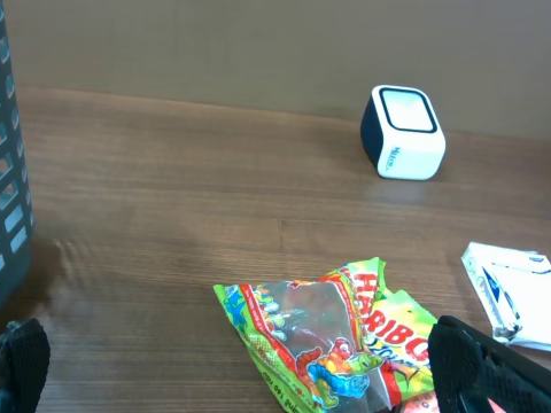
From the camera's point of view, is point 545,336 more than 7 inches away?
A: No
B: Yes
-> B
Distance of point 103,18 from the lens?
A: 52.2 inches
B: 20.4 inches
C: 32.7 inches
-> B
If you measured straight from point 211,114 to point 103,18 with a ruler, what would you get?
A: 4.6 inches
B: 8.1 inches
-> B
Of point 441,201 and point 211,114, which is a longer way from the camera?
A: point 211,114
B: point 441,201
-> A
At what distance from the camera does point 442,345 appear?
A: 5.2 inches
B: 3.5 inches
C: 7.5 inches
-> B
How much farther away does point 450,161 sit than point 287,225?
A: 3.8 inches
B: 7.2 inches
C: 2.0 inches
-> B
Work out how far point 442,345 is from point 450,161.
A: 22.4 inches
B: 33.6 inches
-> A
